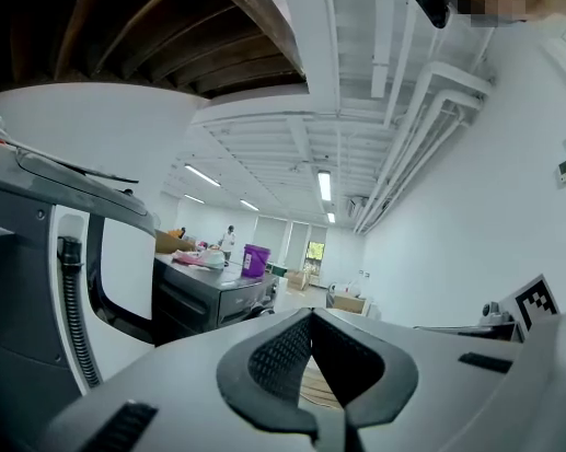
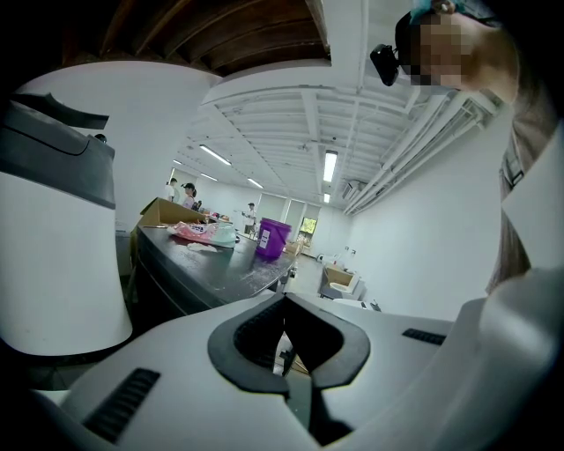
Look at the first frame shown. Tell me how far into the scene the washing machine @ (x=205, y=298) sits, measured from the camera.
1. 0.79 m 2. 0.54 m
2

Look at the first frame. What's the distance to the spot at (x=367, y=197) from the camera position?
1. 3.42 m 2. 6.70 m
1

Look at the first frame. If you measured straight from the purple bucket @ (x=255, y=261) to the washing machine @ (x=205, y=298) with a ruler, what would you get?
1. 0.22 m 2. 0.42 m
2

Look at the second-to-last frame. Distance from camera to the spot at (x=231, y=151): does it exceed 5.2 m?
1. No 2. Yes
1

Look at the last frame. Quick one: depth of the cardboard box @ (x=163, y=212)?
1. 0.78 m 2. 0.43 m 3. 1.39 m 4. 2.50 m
1

